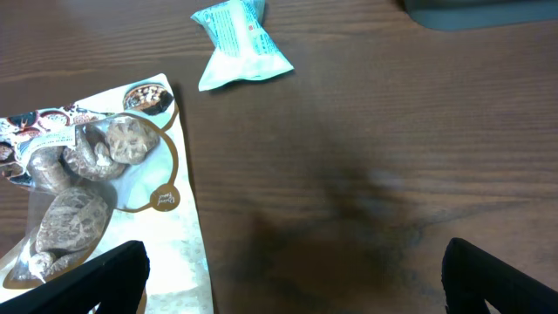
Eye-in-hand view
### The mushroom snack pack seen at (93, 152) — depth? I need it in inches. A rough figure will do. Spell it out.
Nine inches.

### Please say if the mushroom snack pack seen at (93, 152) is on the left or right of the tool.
Left.

